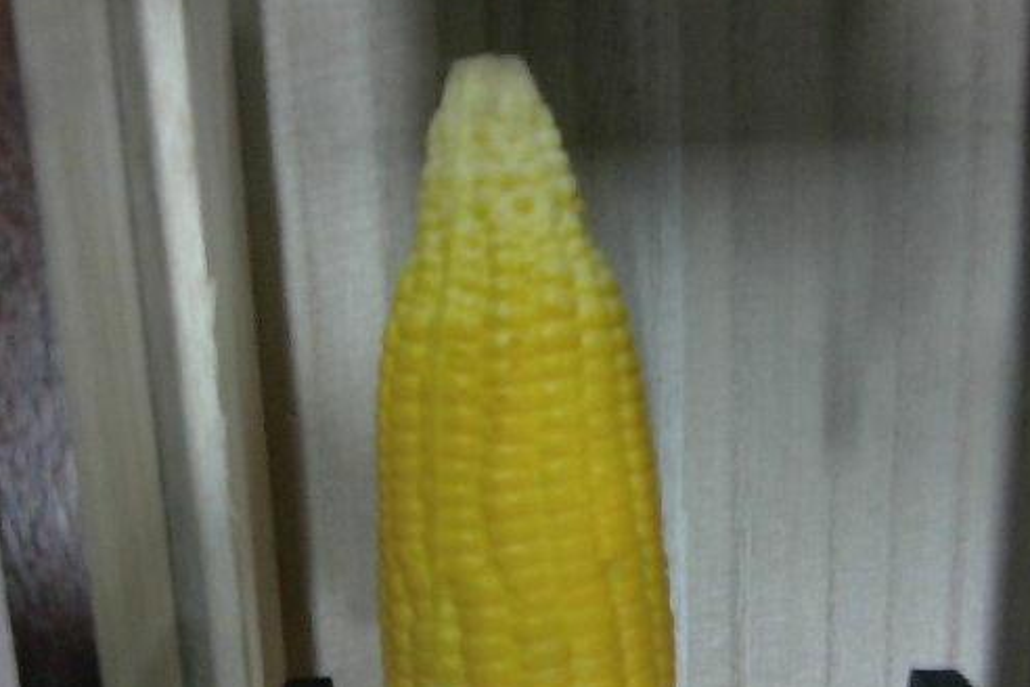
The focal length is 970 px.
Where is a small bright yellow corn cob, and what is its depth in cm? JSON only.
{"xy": [526, 625], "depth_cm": 13.6}
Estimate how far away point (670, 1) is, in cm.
17.4
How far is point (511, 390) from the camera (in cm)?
13.6
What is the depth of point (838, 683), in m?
0.207
